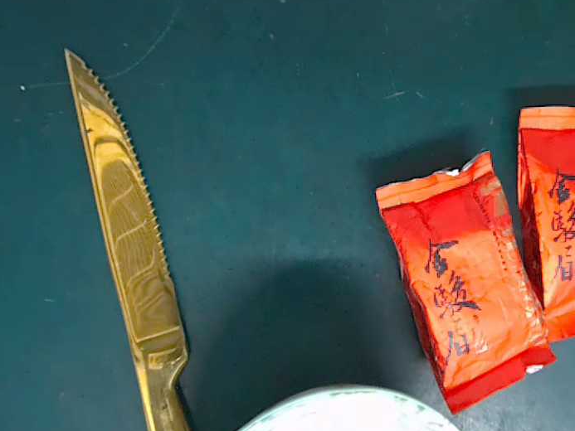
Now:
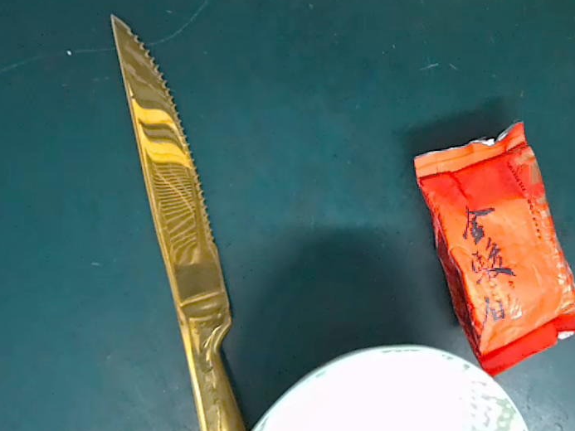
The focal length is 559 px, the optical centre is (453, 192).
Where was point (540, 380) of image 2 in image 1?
[512, 412]
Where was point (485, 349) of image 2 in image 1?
[450, 384]
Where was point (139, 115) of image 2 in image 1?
[94, 150]
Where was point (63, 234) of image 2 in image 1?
[15, 270]
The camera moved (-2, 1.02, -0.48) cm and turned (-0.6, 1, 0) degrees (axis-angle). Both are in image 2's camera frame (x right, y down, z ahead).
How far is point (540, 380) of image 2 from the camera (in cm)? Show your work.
Same point in image 1: (512, 412)
Lens distortion: small, but non-square pixels can throw off triangulation
Depth ≈ 27.9 cm
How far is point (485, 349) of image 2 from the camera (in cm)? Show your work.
Same point in image 1: (450, 384)
Lens distortion: small, but non-square pixels can throw off triangulation
Depth ≈ 24.4 cm
